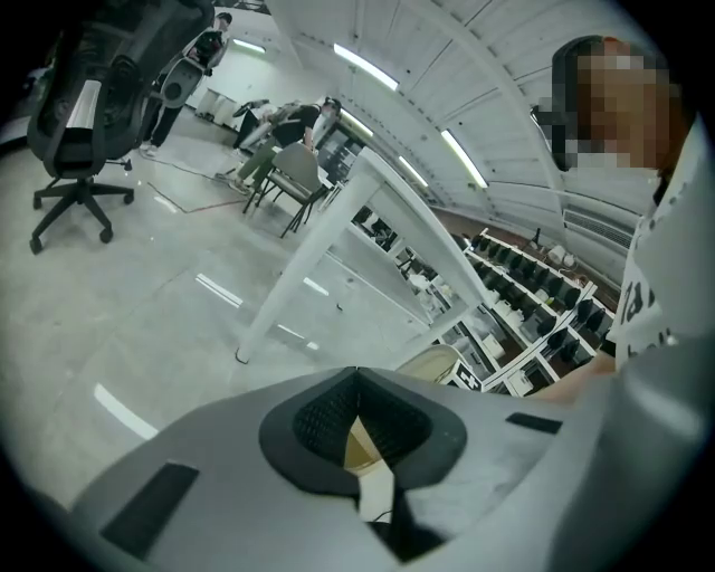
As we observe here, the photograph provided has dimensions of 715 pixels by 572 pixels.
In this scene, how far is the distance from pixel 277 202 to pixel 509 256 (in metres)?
3.474

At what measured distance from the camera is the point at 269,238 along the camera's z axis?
4.575ft

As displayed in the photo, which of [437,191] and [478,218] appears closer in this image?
[478,218]

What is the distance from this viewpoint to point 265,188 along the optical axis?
154.5 cm

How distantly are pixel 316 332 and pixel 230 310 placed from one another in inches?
19.81

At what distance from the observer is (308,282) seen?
1.342 m

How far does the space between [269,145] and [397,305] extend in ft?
7.191

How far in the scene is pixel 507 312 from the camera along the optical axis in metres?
1.673

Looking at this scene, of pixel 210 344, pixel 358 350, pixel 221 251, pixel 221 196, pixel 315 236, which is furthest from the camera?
pixel 221 196

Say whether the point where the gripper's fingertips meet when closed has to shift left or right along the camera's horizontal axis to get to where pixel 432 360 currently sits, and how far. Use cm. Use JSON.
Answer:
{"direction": "right", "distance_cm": 17.7}

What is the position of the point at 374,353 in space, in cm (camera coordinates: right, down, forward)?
(14.2, 54.0, 124.3)

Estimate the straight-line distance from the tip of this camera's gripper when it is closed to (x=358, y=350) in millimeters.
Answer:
1118

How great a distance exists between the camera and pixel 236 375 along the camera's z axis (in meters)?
0.520

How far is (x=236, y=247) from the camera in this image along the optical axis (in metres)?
1.009

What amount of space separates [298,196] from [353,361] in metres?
1.506

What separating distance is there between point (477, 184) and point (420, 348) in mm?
3641

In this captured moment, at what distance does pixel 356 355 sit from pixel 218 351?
81.6 cm

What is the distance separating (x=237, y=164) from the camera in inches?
85.99

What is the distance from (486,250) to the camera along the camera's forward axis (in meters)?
2.387

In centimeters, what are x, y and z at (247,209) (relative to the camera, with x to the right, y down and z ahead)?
(-105.2, -72.2, 138.4)

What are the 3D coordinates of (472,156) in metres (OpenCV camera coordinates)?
(2.233, -2.463, 2.409)

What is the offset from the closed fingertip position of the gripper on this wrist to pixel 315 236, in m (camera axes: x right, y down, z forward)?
(-0.097, -0.158, 0.244)

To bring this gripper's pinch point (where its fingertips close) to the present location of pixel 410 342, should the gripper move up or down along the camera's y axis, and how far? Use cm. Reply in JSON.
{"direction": "down", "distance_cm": 17.1}

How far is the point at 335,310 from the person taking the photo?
1.322 meters

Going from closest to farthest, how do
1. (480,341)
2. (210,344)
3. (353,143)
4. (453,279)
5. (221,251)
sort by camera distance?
(453,279)
(210,344)
(221,251)
(480,341)
(353,143)

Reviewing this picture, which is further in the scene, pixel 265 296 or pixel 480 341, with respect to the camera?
pixel 480 341

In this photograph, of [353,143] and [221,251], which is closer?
[221,251]
